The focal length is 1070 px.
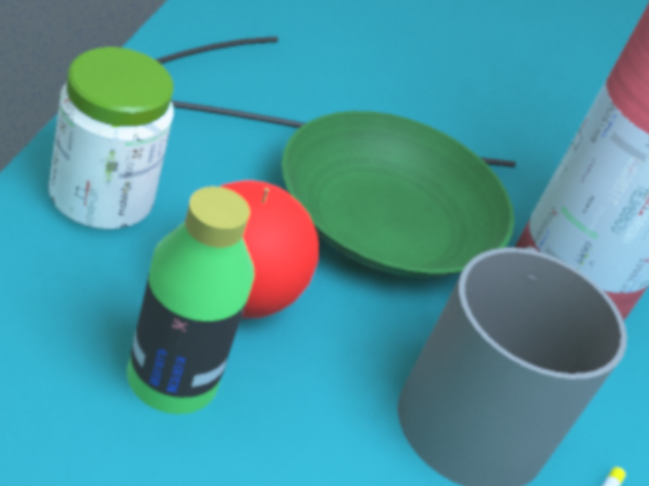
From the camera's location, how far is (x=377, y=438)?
2.032ft

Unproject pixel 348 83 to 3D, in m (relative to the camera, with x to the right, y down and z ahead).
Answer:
(0.019, -0.129, 0.874)

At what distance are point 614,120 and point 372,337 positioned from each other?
0.193 meters

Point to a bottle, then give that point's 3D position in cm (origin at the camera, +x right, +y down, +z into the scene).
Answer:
(192,305), at (-6.6, 3.1, 53.2)

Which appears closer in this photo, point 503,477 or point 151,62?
point 503,477

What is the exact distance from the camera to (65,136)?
637 millimetres

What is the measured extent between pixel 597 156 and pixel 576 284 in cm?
9.3

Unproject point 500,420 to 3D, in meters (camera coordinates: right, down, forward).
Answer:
(0.091, 0.093, 0.572)

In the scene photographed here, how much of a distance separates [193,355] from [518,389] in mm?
166

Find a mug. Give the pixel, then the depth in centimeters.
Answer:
(497, 396), 56.3 centimeters

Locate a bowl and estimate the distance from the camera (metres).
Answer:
(396, 193), 0.780 metres

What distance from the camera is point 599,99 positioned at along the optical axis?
0.664 m

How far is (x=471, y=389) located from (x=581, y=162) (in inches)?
7.17

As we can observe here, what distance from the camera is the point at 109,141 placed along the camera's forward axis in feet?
2.048

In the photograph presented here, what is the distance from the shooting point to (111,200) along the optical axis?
0.656 m

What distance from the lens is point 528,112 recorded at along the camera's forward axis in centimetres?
91.2

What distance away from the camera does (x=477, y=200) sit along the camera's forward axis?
774mm

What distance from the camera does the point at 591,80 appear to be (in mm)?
977

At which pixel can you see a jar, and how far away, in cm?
(111, 136), 62.2 cm
